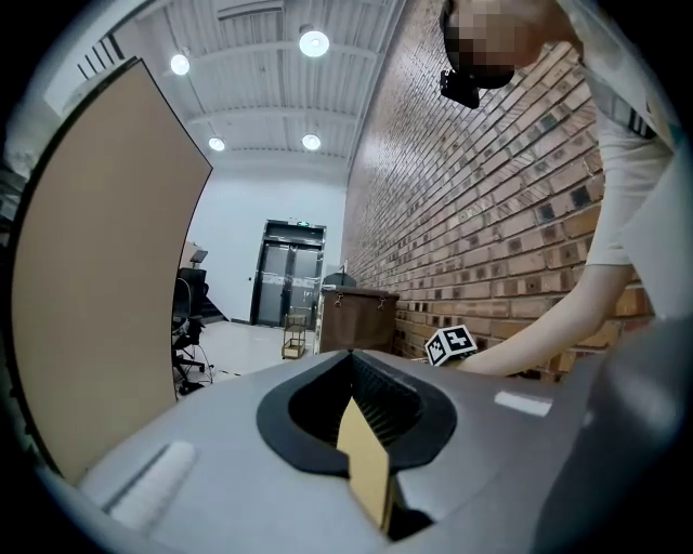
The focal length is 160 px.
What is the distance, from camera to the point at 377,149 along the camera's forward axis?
77.43 inches

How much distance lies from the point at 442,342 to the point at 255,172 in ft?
21.229

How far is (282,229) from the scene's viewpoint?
4701 millimetres

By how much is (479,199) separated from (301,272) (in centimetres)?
459.3

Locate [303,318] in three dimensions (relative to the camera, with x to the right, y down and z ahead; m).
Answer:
(-0.703, 0.734, 2.574)

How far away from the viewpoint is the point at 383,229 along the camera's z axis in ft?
4.872

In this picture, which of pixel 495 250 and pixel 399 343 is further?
pixel 399 343

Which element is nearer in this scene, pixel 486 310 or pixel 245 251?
pixel 486 310

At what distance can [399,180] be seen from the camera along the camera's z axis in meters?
1.223

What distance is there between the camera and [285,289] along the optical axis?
179.33 inches

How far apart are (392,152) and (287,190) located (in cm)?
435.3

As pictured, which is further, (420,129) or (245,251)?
(245,251)

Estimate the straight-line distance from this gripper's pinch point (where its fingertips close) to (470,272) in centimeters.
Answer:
61.1

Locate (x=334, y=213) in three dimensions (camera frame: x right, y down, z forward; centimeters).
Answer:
(-40.0, -191.1, 497.4)

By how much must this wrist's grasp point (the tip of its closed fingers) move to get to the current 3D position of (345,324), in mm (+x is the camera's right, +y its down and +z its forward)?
(-12, 197, 682)

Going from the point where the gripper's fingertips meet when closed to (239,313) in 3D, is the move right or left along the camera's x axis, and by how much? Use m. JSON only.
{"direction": "left", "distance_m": 3.025}

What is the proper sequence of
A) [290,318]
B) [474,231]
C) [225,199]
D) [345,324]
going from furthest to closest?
[225,199] → [290,318] → [345,324] → [474,231]

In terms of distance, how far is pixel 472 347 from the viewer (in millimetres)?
264

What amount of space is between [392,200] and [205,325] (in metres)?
4.527

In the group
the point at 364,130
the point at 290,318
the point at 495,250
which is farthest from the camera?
the point at 364,130

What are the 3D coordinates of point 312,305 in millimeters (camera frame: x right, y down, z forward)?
(-986, 915, 4587)

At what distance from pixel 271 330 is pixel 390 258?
13.206 feet

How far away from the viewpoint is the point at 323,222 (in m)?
4.881

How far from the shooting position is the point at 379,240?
1.581 metres

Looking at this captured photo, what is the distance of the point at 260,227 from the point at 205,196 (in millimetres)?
2466

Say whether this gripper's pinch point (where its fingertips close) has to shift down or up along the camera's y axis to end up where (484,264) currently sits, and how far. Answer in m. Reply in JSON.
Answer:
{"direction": "up", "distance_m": 0.085}

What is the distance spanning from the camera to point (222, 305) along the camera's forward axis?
397.1 cm
